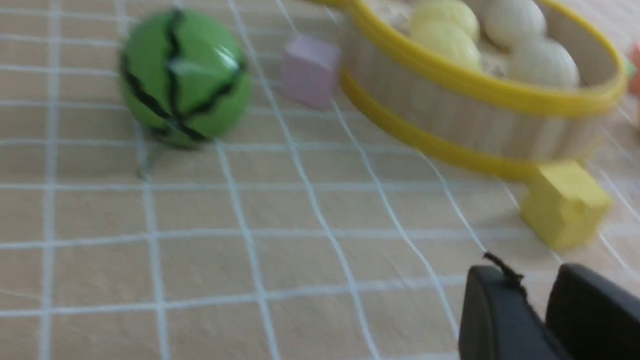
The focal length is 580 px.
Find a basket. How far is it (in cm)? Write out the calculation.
Location: (490, 123)
Edges: (348, 16), (601, 123)
Apparent size = √((601 - 348)² + (123 - 16)²) = 275 px
Actual size ≈ 18.7 cm
Distance from the camera = focal length · actual size / apparent size = 580 · 18.7 / 275 = 39.4 cm
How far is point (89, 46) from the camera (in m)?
0.405
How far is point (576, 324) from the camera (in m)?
0.103
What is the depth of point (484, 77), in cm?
36.5
